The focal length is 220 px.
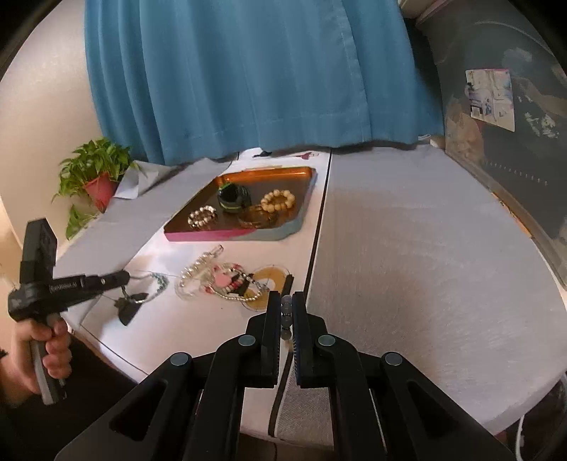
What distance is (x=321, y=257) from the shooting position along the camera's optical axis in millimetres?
243

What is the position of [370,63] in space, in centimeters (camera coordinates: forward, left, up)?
(40.2, -22.7, 46.4)

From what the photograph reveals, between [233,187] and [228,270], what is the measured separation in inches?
7.46

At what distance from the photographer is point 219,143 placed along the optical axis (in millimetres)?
651

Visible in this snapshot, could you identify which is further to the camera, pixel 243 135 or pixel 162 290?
pixel 243 135

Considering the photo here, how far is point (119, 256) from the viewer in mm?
340

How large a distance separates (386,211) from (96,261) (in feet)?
1.868

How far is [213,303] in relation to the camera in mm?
216

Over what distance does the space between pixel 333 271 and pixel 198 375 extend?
0.181m

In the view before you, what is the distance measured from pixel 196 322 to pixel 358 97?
57.6 cm

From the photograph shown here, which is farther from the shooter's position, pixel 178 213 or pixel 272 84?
pixel 272 84

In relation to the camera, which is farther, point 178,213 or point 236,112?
point 236,112

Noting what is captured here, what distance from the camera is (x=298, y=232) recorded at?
11.43 inches

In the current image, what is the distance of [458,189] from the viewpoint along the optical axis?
30.4cm

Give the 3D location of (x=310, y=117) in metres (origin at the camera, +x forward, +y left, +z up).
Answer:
(0.527, -0.071, 0.334)

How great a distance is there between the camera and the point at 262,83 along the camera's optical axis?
1.582ft

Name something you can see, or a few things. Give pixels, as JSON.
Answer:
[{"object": "grey beaded strand", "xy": [286, 314]}]

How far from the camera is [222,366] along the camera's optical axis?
62 millimetres
